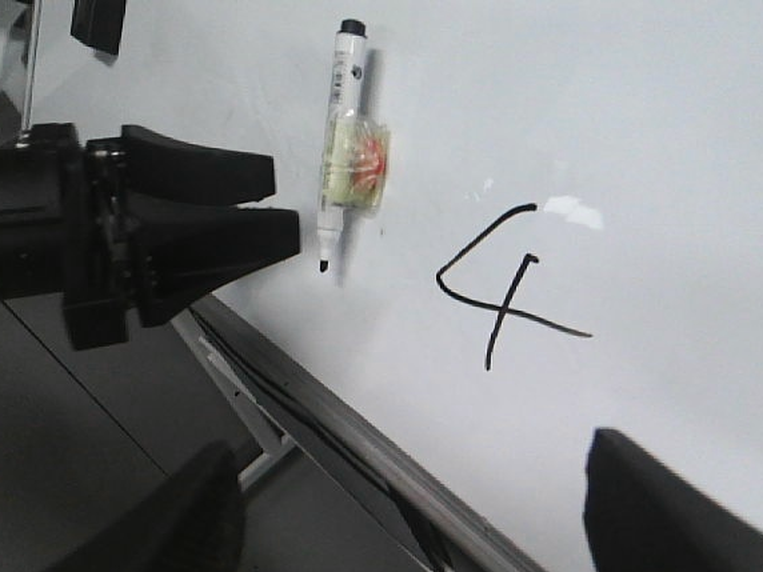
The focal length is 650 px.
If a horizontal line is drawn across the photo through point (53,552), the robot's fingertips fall above it.
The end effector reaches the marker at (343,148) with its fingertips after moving 3.4 cm left, 2.8 cm up and 25.2 cm forward.
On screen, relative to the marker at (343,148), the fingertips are lower.
